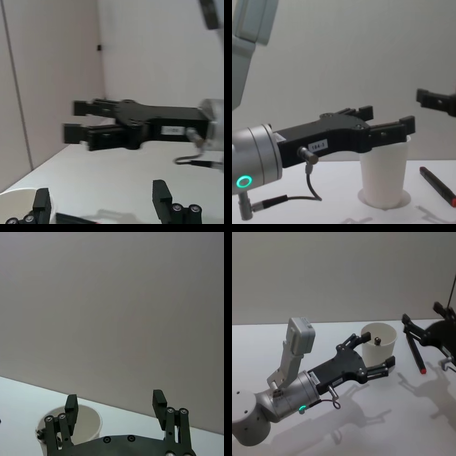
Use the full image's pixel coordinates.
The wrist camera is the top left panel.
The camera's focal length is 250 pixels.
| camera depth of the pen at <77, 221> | 37.5 centimetres |
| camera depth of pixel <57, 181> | 51.8 centimetres |
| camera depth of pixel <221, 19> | 24.2 centimetres |
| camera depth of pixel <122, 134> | 24.5 centimetres |
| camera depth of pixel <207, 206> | 43.0 centimetres |
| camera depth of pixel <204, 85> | 77.1 centimetres |
